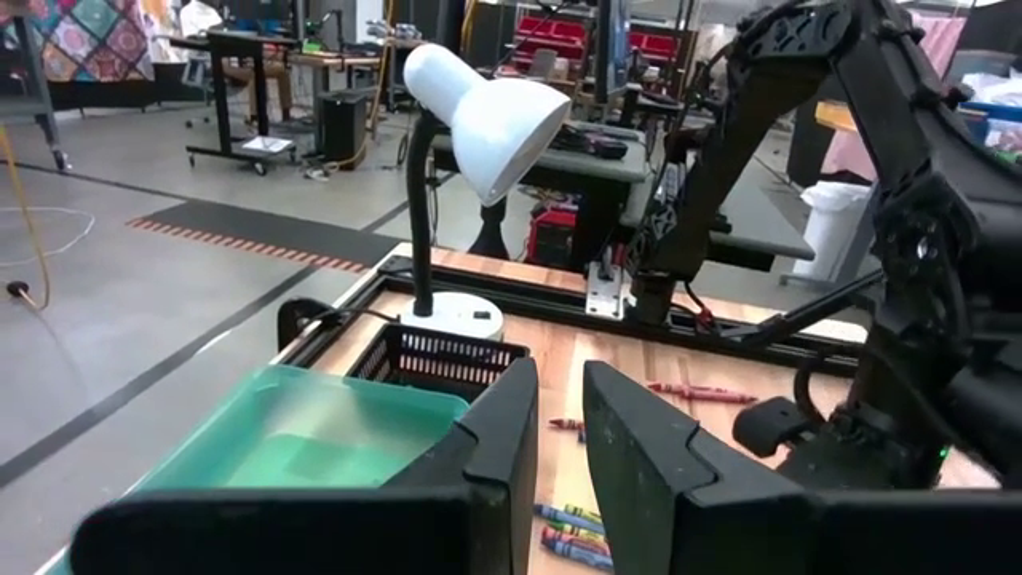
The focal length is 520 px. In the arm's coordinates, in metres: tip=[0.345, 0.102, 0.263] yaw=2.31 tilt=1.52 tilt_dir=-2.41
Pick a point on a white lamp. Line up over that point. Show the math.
White lamp: pixel (505, 112)
Spot straight below the gripper: below the picture
Gap right in the picture ≈ -0.022 m
Gap up in the picture ≈ 0.392 m
Picture right, in the arm's axes = (cos(yaw), sin(yaw)) = (cos(2.31), sin(2.31)) = (-0.674, 0.739)
Picture up, in the arm's axes = (-sin(yaw), cos(yaw)) = (-0.739, -0.674)
Move = gap right × picture right + gap up × picture up = -0.022 × (-0.674, 0.739) + 0.392 × (-0.739, -0.674) = (-0.275, -0.280) m
New position = tip + move = (0.345, 0.102) + (-0.275, -0.280) = (0.070, -0.178) m
Length of the move = √((-0.275)² + (-0.280)²) = 0.392 m
Lined up before the move (within 0.02 m)? 0.392 ≥ 0.02, so no
